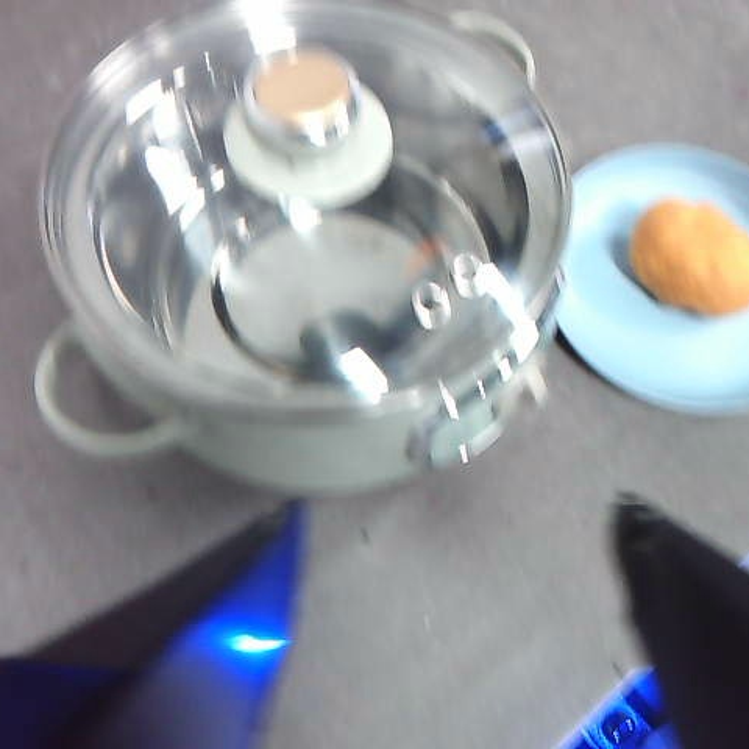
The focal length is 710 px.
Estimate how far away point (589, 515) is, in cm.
42.1
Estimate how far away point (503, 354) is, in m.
0.32
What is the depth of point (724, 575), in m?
0.10
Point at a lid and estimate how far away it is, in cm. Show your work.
Location: (308, 202)
Edge pixels: (44, 206), (567, 206)
Apparent size = 567 - 44 = 523 px
Physical size ≈ 23.8 cm
Depth = focal length · physical size / apparent size = 710 · 23.8 / 523 = 32.3 cm
